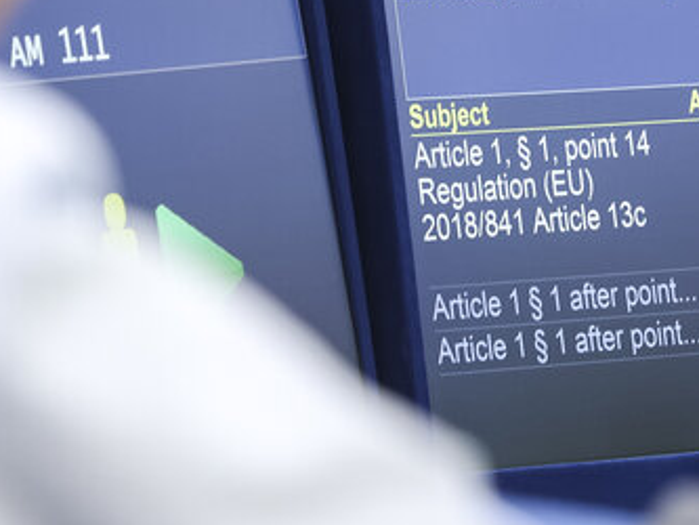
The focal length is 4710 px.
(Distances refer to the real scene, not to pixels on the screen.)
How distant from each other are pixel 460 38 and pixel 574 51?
0.15 metres

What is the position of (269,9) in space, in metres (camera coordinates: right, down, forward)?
(-0.08, -0.27, 4.99)

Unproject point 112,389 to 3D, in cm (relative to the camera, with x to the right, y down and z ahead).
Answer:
(-5, 3, 101)

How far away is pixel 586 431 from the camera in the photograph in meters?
5.10

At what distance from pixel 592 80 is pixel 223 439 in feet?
13.6

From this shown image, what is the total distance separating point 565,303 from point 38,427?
4.12m

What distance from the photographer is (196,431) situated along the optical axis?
102 centimetres

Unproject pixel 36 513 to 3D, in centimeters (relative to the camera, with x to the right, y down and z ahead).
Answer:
(-7, 5, 102)

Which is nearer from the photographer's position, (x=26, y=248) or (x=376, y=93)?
(x=26, y=248)

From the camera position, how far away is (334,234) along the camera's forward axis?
4958 mm

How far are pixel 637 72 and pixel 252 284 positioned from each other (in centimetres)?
59

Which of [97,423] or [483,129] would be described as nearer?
[97,423]

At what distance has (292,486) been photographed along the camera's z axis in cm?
103

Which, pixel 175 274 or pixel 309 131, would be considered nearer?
pixel 175 274

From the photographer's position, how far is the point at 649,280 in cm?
515

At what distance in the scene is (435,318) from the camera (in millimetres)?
5004

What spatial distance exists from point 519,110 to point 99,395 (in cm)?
411

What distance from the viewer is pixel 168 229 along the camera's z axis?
4.77 metres

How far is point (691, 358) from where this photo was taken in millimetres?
5171

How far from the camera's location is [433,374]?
4985mm

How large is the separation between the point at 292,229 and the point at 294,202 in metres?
0.03
